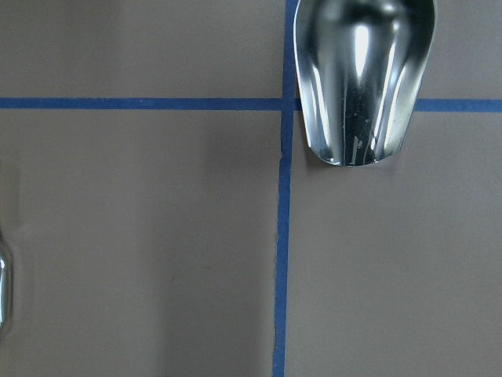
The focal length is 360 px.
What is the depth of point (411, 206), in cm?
28.9
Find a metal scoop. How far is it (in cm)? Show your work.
Pixel: (361, 75)
Opposite edges: (298, 83), (420, 83)
Span in pixels = 420 - 298 = 122 px
Physical span ≈ 8.9 cm
Depth = focal length * physical span / span in pixels = 360 * 8.9 / 122 = 26.3 cm
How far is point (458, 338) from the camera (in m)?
0.285
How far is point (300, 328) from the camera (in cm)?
29.9
